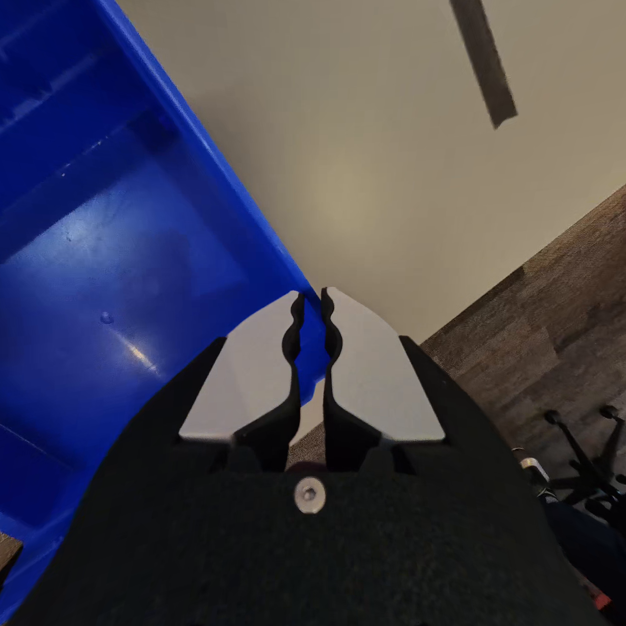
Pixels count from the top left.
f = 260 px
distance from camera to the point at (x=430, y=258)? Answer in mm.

257 millimetres

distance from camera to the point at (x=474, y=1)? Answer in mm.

200 millimetres

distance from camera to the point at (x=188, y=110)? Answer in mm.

102 millimetres

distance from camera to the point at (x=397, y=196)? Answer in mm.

233 millimetres

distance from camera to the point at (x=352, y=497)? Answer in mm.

49 millimetres

